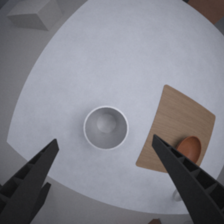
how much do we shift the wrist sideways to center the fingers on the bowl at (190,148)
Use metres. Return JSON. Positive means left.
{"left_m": -0.311}

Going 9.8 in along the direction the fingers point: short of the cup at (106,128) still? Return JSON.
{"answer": false}

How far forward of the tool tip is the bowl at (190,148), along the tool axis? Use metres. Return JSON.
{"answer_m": 0.150}

